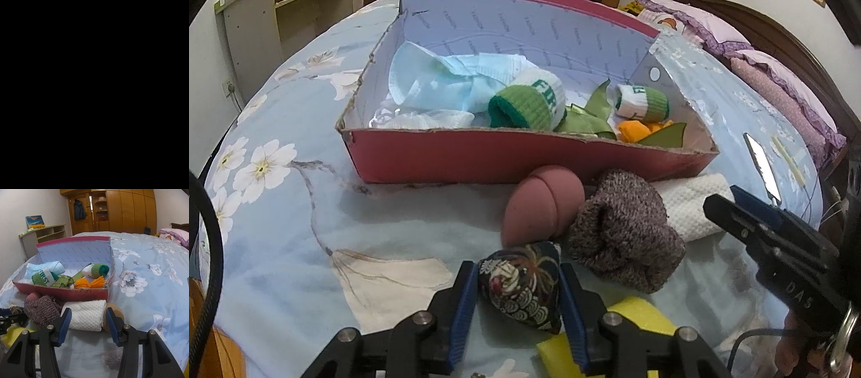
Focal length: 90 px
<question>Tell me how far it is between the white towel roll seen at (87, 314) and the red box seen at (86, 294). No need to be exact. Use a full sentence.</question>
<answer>From the white towel roll seen at (87, 314) to the red box seen at (86, 294) it is 4 cm.</answer>
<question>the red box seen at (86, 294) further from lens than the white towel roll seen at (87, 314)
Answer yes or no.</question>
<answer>yes</answer>
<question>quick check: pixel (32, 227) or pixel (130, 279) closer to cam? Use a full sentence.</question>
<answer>The nearer to the camera, of pixel (32, 227) and pixel (130, 279), is pixel (130, 279).</answer>
